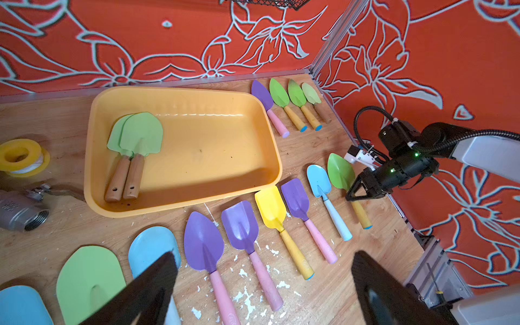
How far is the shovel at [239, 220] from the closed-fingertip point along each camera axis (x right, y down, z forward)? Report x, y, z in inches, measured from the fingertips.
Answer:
-2.0, 3.0, 11.7
